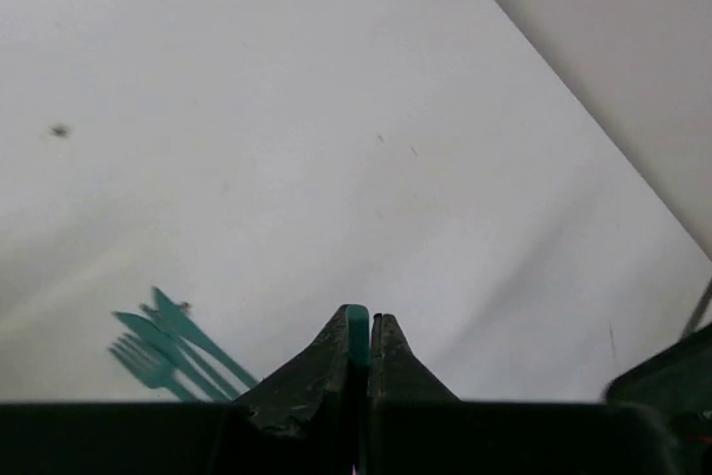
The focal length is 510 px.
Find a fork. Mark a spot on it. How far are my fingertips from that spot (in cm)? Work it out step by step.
Where the fingertips would meet: at (366, 321), depth: about 14.9 cm
Fork: at (137, 357), depth: about 36.7 cm
Ahead = object depth - fingertip depth = 36.7 - 14.9 = 21.8 cm
Right of the fingertips: about -17.5 cm
Down from the fingertips: about 5.1 cm
Distance = sqrt(ahead^2 + right^2 + down^2) = sqrt(21.8^2 + (-17.5)^2 + 5.1^2) = 28.4 cm
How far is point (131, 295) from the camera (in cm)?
38.1
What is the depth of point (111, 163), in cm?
40.4
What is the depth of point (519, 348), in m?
0.506
